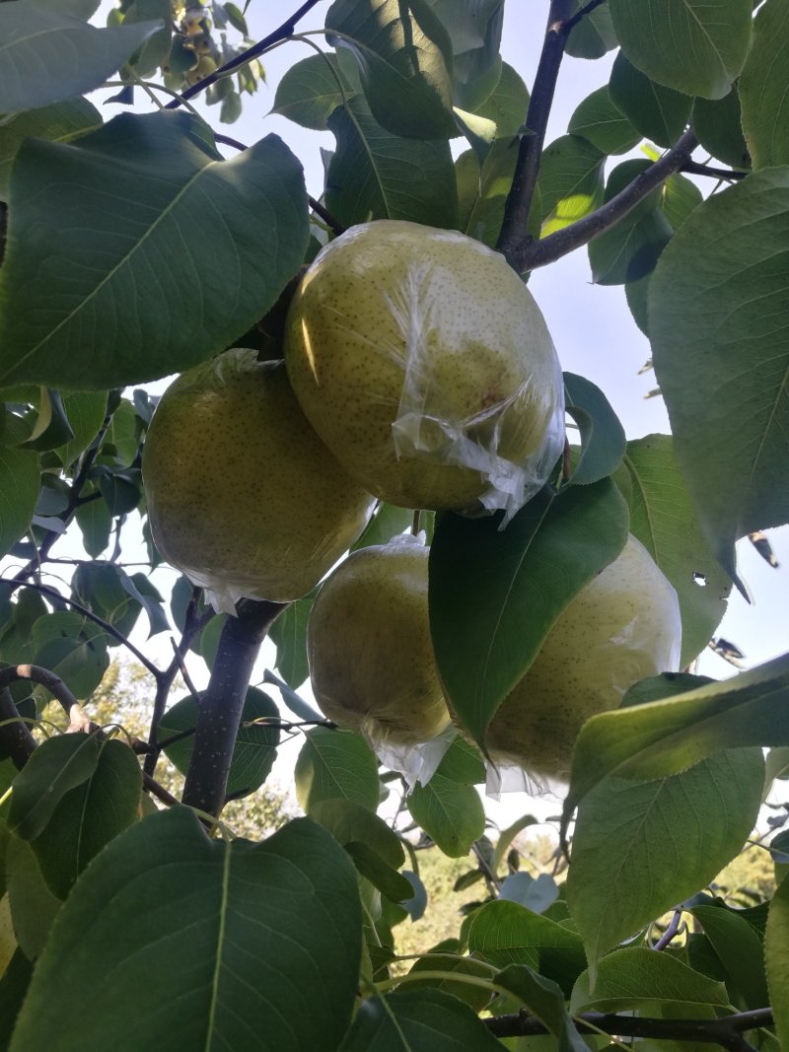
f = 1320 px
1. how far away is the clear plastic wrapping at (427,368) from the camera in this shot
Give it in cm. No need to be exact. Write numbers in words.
thirty-seven centimetres
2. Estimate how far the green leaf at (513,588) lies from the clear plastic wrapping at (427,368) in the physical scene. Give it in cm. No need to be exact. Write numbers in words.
seven centimetres
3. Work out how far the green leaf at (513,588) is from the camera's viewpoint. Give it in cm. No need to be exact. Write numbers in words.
thirty-eight centimetres
